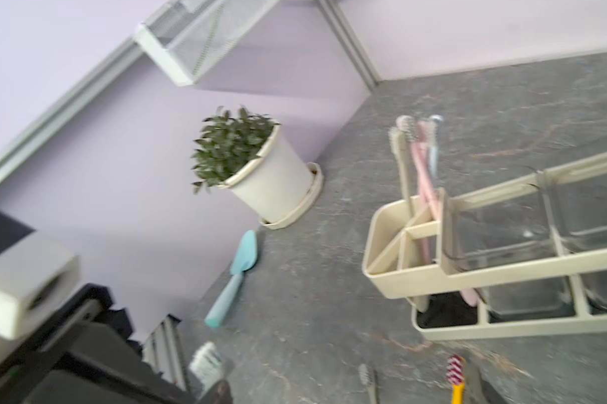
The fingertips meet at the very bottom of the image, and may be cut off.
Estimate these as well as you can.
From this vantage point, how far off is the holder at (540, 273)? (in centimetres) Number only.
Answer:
22.9
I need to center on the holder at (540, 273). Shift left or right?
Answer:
right
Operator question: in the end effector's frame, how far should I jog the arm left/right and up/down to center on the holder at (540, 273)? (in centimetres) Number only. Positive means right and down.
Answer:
(13.0, 5.0)
